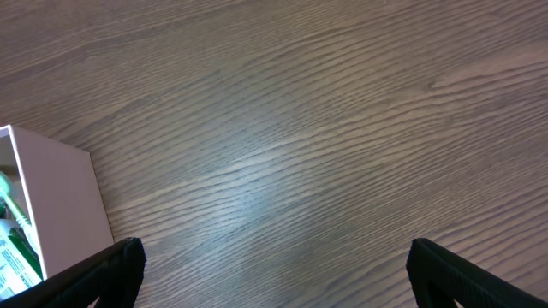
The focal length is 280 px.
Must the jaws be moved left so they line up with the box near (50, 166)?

yep

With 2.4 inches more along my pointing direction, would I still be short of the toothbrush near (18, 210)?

yep

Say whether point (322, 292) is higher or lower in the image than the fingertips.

lower

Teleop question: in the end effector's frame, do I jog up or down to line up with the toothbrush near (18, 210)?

down

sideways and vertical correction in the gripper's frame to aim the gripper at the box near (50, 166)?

left by 8.0 inches and down by 1.8 inches

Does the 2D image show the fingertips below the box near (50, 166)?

yep

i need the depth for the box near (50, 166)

9.9 inches

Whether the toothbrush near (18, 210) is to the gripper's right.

nope

